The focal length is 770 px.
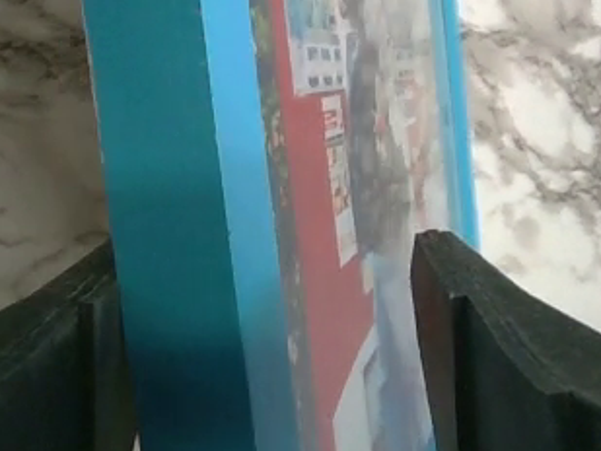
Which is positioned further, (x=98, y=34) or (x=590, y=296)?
(x=590, y=296)

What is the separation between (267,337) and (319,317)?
0.043m

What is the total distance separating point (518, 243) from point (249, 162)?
1.321 ft

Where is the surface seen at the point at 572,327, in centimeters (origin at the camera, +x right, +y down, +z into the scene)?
(3.4, 1.3, 9.6)

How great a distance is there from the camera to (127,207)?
110 millimetres

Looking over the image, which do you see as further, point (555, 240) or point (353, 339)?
point (555, 240)

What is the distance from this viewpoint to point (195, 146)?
10.6 centimetres

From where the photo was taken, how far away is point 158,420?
0.380ft

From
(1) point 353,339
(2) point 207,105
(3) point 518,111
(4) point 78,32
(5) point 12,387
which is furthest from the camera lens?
(3) point 518,111

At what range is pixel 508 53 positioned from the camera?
47.0 cm

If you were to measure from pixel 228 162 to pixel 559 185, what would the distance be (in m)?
0.447

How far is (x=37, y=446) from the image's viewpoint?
3.55 inches

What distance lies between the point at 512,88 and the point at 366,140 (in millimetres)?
283

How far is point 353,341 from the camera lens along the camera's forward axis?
189mm

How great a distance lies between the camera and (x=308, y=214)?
0.160 m

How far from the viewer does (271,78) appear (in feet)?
0.460

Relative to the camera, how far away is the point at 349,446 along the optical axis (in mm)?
176

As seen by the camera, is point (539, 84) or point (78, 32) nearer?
point (78, 32)

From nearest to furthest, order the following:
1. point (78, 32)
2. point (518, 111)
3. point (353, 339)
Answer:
point (353, 339) < point (78, 32) < point (518, 111)

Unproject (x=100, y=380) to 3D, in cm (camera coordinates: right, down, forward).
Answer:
(-2.9, 2.2, 11.3)

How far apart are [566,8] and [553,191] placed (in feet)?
0.415

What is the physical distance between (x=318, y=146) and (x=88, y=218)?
0.163 meters

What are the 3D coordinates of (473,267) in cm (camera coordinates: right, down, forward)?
(2.7, 0.6, 12.1)
